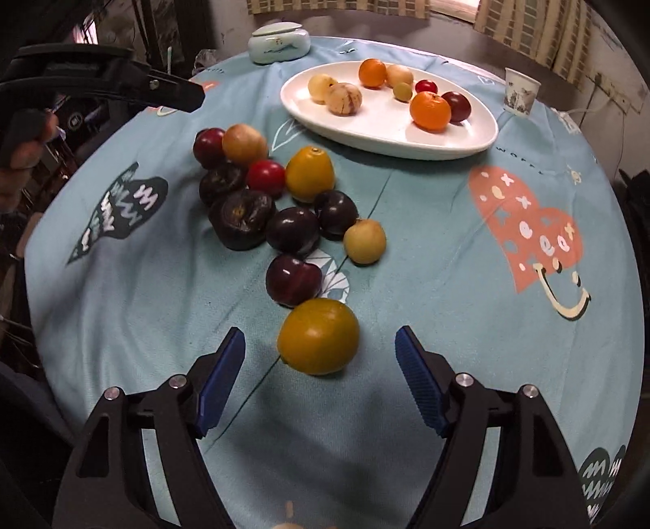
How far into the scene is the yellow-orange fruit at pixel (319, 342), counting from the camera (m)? 0.106m
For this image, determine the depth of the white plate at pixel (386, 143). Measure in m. 0.168m
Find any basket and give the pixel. Not in the image
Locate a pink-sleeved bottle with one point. Not in the image
